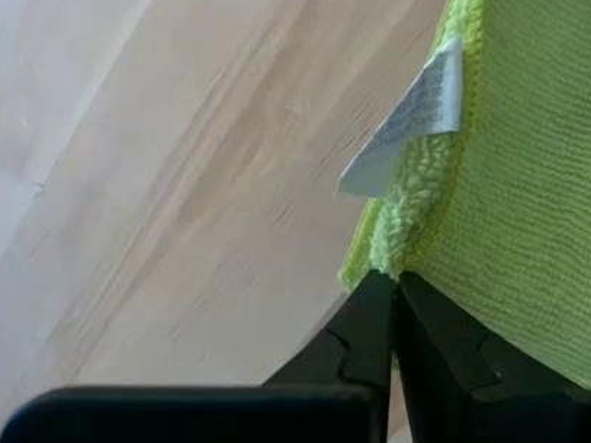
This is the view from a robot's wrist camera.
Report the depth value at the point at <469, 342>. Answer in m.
Depth: 0.068 metres.
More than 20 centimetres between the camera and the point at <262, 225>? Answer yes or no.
no
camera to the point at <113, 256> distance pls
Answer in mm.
The point at <113, 256> sits about 204 millimetres away.
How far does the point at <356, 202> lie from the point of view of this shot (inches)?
It's about 6.1 inches away.
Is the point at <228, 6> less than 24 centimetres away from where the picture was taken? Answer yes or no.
yes
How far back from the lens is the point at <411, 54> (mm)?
145 millimetres or so.
